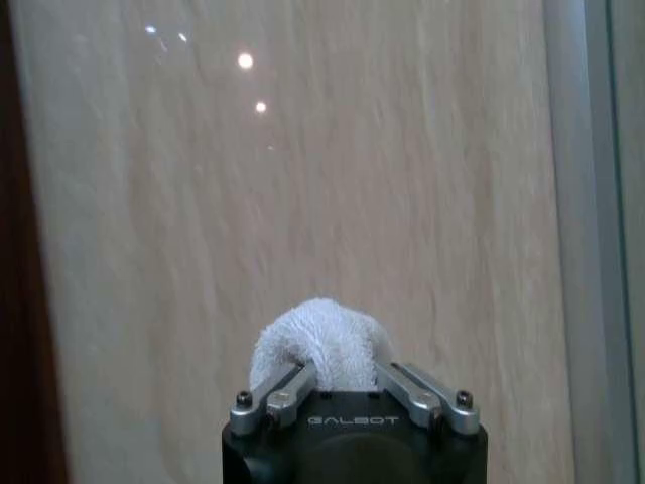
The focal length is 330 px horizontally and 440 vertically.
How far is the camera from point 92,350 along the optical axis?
266 mm

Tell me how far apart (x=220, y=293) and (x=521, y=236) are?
0.806 ft

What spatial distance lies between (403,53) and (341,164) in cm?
8.2

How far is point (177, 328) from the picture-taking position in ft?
0.871

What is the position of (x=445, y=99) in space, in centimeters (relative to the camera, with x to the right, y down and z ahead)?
(9.5, -8.8, 26.3)

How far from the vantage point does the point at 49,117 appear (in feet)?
0.858

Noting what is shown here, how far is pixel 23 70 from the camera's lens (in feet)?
0.852

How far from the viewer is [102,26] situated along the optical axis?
0.260 meters

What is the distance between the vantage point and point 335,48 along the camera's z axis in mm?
260

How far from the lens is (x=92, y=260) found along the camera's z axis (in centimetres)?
26.4

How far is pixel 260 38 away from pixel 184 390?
0.221 m

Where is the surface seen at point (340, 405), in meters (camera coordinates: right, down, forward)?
(0.006, 0.050, 0.139)

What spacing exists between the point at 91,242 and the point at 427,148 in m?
0.277

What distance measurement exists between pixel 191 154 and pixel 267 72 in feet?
0.255

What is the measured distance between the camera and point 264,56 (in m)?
0.260

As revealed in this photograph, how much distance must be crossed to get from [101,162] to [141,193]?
0.037 meters

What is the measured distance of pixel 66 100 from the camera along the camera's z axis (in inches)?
10.28

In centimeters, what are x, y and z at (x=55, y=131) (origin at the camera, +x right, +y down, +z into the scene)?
(-21.7, -6.9, 26.2)
